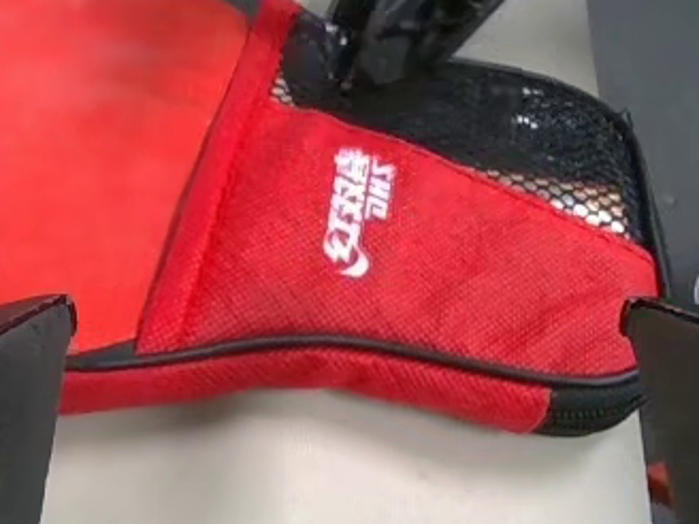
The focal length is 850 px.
Estimate the true distance between the point at (145, 473) and the point at (216, 314).
A. 39 mm B. 27 mm
A
Estimate the true distance between the point at (346, 282) and the point at (116, 73).
A. 43 mm B. 91 mm
B
Estimate the true distance between the point at (312, 520) and the point at (222, 220).
A. 215 mm B. 71 mm C. 372 mm D. 124 mm
B
State how much farther from the camera the point at (116, 73) is than the point at (216, 314).
A. 13 mm B. 23 mm C. 43 mm D. 7 mm
C
